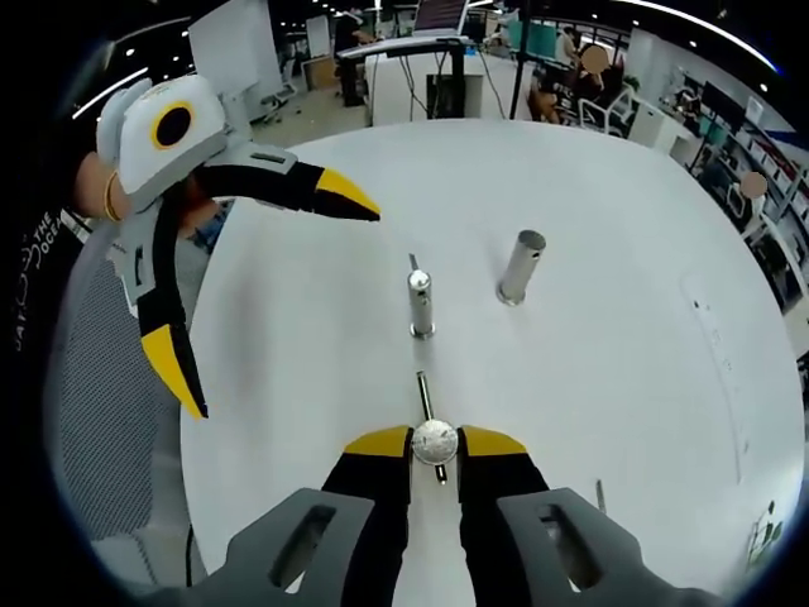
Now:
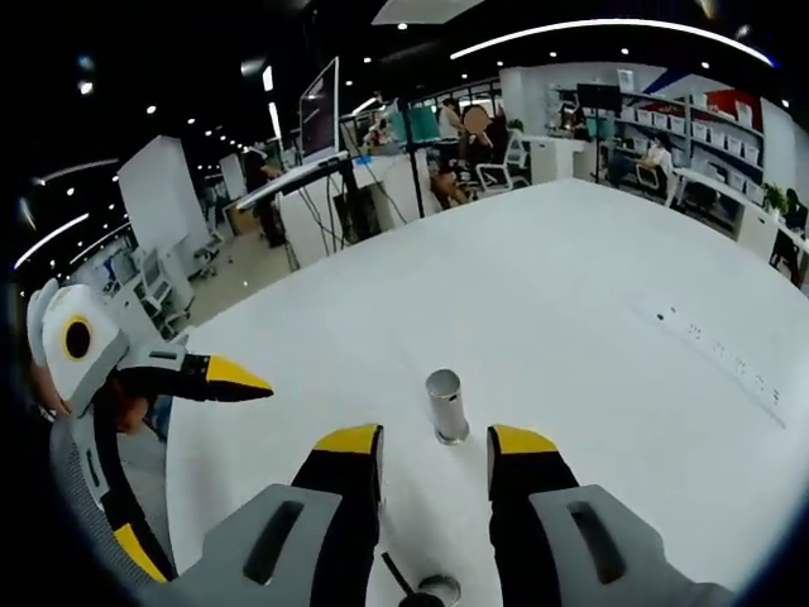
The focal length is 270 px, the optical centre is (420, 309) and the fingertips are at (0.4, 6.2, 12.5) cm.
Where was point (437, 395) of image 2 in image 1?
[526, 247]
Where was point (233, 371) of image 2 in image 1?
[346, 186]
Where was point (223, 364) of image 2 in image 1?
[336, 177]
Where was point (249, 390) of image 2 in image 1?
[357, 209]
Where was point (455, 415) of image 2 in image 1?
[526, 276]
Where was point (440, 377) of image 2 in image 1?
[530, 234]
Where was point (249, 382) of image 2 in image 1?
[360, 201]
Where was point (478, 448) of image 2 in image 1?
[528, 318]
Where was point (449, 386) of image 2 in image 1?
[537, 242]
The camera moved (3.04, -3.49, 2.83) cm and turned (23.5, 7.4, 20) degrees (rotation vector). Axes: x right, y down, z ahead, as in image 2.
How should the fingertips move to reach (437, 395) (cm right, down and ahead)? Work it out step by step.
Match in image 1: (526, 247)
Lens distortion: too large to triangulate
Estimated depth ≈ 14.1 cm
Right of the camera ≈ 0.9 cm
Down from the camera ≈ 4.7 cm
From the fingertips = (right, down, depth) - fingertips = (0.9, 4.7, 14.1) - (0.4, 6.2, 12.5) = (0.5, -1.5, 1.6) cm
Between the fingers? no
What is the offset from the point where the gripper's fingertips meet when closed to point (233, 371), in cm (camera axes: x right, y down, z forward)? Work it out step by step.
Match in image 1: (346, 186)
Lens distortion: too large to triangulate
Estimated depth ≈ 14.1 cm
Right of the camera ≈ -12.2 cm
Down from the camera ≈ 4.0 cm
From the fingertips = (right, down, depth) - fingertips = (-12.2, 4.0, 14.1) - (0.4, 6.2, 12.5) = (-12.6, -2.2, 1.6) cm
Between the fingers? no
